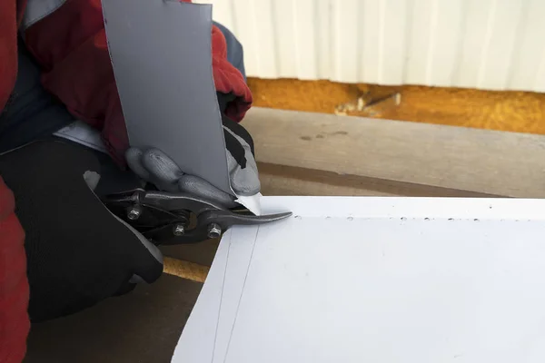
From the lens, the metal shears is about 21.9 in away.
